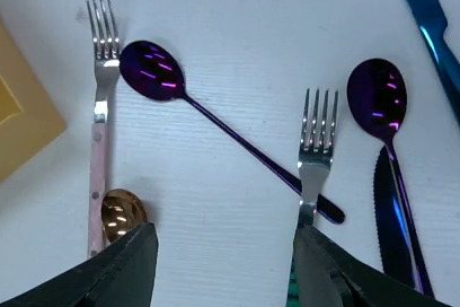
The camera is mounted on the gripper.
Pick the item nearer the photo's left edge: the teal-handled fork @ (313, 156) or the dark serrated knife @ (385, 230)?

the teal-handled fork

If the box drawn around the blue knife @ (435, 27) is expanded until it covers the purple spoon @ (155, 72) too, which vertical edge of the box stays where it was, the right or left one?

right

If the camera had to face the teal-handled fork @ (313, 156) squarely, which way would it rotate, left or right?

right

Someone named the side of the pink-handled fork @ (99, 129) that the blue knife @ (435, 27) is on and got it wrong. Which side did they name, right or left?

left

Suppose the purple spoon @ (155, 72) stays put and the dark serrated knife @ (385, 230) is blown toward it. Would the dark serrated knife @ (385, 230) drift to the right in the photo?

no

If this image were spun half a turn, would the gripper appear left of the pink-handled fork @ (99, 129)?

yes

